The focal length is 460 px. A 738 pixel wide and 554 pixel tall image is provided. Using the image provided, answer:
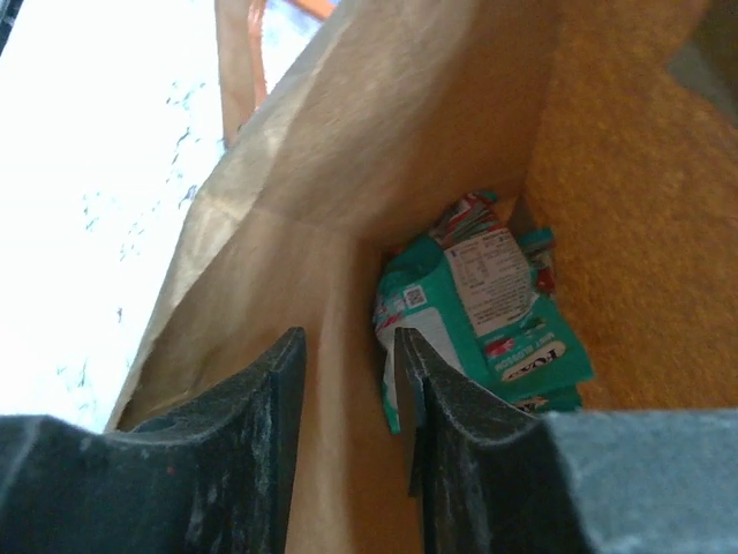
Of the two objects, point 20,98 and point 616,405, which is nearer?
point 20,98

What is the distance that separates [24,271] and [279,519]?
0.174m

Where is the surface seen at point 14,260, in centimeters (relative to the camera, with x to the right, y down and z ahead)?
(-15.7, -0.8, 19.8)

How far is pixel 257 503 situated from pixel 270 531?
16 millimetres

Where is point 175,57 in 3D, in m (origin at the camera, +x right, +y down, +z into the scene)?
(-0.130, -0.148, 0.300)

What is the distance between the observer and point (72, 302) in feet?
0.681

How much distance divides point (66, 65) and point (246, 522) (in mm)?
275

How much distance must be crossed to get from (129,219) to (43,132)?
0.189ft

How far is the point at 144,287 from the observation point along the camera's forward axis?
23.3cm

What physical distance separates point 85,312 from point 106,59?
6.13 inches

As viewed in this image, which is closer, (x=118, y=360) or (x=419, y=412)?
(x=419, y=412)

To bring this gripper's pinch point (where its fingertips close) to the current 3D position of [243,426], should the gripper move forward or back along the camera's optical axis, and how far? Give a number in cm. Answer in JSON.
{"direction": "back", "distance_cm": 7.5}

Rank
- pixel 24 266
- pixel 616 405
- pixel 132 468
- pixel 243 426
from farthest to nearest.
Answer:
pixel 616 405, pixel 24 266, pixel 243 426, pixel 132 468

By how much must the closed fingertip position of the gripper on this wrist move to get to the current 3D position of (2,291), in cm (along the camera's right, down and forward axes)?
(-15.0, -1.3, 4.2)

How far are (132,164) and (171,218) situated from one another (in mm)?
36

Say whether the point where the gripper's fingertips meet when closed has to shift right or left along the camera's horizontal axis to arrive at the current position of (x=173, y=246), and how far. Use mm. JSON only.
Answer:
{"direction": "left", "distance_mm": 102}

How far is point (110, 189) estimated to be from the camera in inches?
9.38

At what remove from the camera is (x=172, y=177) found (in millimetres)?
266

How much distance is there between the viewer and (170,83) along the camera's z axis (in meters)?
0.289

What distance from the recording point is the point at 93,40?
0.262 metres

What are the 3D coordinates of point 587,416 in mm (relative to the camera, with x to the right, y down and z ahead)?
(16, 10, 34)

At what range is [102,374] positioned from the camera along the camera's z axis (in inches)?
8.09

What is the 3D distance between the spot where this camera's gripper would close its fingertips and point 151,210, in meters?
0.163

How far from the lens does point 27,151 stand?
0.712ft

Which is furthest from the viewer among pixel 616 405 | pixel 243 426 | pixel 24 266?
pixel 616 405

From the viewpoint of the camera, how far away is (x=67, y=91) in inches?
9.48

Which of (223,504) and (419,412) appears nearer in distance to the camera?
(223,504)
